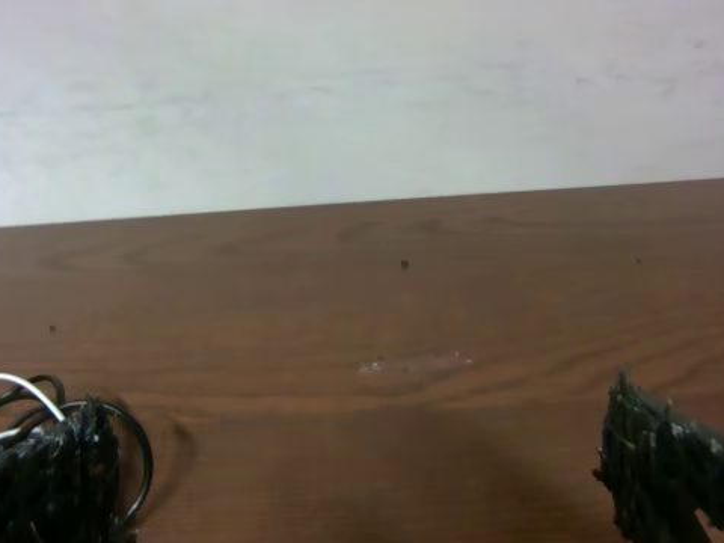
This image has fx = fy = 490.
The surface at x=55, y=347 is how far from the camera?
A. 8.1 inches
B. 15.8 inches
B
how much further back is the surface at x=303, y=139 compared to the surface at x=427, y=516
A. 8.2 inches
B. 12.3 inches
B
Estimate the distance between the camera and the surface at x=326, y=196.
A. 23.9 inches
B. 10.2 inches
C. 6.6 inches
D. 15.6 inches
A
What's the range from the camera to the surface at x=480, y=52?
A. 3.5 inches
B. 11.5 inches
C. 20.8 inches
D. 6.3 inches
C
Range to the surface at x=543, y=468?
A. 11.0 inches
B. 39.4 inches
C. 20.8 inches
A
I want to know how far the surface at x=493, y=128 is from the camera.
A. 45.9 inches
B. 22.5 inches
B
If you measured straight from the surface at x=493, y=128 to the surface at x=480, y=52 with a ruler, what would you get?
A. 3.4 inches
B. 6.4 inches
A
